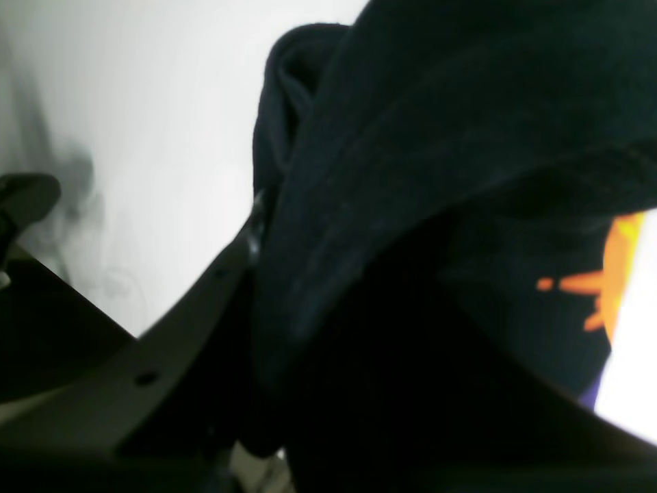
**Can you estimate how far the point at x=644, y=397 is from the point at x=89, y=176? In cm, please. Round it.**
48 centimetres

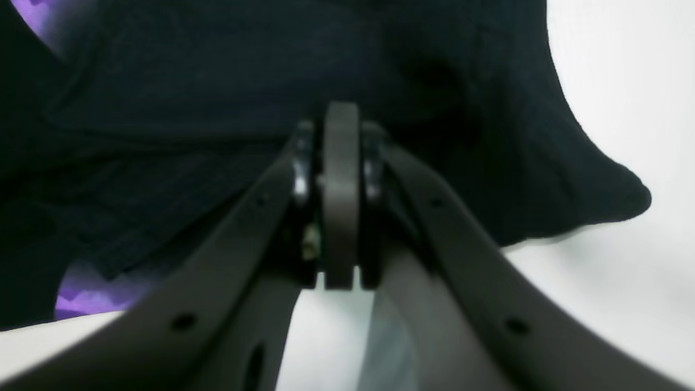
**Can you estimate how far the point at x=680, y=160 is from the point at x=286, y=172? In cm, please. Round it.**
17 centimetres

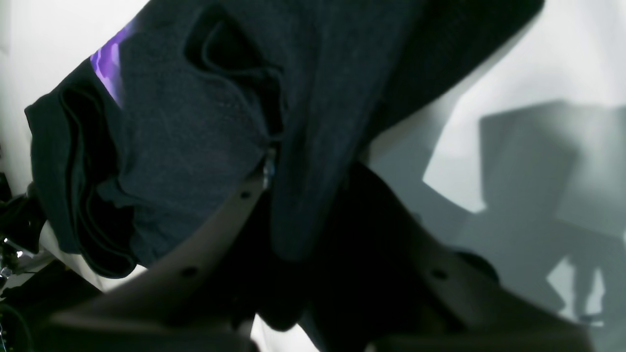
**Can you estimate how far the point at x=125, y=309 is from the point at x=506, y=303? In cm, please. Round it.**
7 centimetres

